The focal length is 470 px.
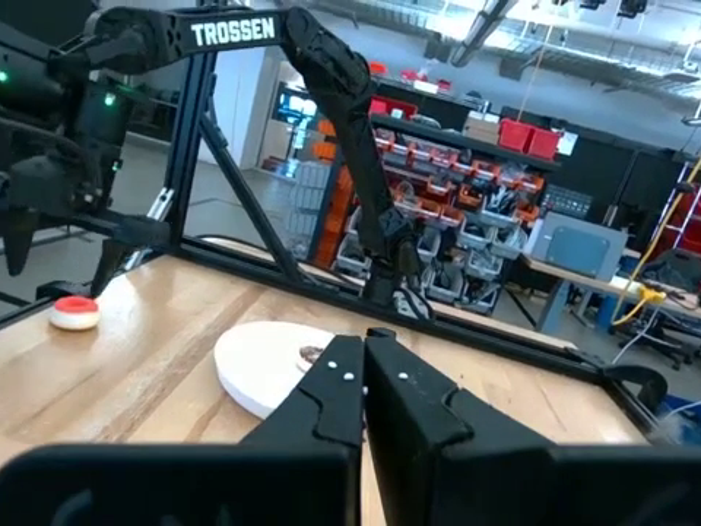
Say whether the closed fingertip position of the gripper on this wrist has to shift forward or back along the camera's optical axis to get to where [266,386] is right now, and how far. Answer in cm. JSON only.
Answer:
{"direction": "forward", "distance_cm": 35.8}

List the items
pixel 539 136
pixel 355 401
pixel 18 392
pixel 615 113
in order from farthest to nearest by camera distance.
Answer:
pixel 615 113 > pixel 539 136 > pixel 18 392 > pixel 355 401

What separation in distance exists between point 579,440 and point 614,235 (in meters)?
1.87

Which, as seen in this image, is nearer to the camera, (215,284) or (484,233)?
(215,284)

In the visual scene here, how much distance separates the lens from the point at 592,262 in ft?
7.29

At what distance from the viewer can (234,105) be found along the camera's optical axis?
15.181ft

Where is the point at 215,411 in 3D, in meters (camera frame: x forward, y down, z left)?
(0.414, 0.132, 0.121)

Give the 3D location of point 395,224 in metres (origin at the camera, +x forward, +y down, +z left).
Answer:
(0.717, -0.058, -0.065)

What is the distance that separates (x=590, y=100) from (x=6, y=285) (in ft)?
14.85

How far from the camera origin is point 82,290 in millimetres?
531

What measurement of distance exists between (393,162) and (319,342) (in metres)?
1.84

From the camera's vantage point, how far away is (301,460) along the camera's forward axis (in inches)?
1.37

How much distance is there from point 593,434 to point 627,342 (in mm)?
3331

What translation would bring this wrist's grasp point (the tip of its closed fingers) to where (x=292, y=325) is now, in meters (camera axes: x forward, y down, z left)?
(0.494, 0.061, 0.077)

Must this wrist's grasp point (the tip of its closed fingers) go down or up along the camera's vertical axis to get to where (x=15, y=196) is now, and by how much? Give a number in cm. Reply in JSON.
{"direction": "up", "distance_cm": 7.6}

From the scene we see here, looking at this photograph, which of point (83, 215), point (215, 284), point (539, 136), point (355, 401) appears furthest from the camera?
point (539, 136)

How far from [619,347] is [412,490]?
155.71 inches

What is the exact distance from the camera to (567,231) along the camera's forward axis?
2.24 m

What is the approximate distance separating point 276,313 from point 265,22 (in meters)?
0.37

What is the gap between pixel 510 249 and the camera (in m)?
2.16

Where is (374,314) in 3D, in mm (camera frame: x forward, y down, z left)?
(755, 82, -36)

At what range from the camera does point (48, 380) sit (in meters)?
0.38

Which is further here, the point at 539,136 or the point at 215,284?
the point at 539,136

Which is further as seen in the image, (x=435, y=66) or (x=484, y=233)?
(x=435, y=66)

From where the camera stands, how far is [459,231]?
222.8cm

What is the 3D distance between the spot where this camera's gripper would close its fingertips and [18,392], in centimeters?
37.7

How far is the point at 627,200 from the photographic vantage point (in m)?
3.80
